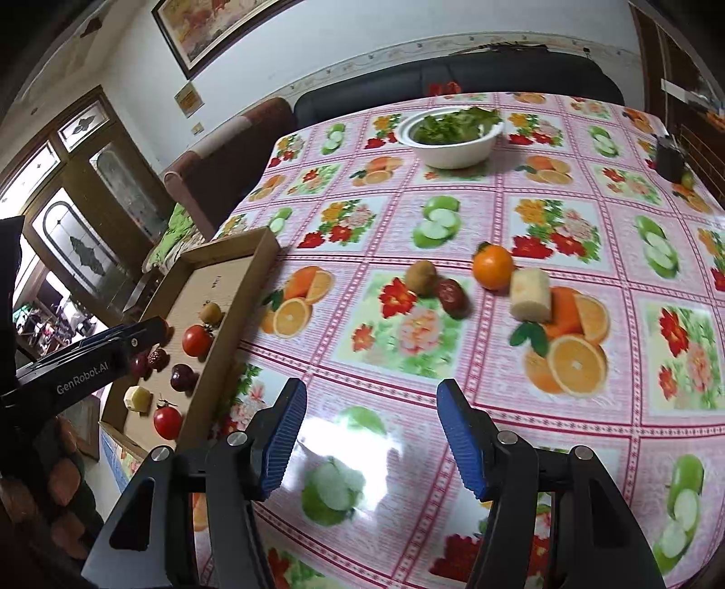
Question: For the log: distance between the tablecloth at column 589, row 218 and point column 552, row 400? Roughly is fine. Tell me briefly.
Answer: Around 20 cm.

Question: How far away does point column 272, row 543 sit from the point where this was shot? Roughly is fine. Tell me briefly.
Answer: Depth: 13 cm.

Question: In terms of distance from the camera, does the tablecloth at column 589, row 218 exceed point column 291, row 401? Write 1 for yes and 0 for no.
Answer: 1

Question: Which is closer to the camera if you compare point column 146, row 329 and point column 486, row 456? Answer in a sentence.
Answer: Pretty sure it's point column 486, row 456.

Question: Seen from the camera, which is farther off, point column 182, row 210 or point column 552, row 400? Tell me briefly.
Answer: Farther: point column 182, row 210

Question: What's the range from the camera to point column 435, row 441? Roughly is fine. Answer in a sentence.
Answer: Its depth is about 15 cm.

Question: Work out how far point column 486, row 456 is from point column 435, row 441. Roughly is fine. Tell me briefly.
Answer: Roughly 9 cm.

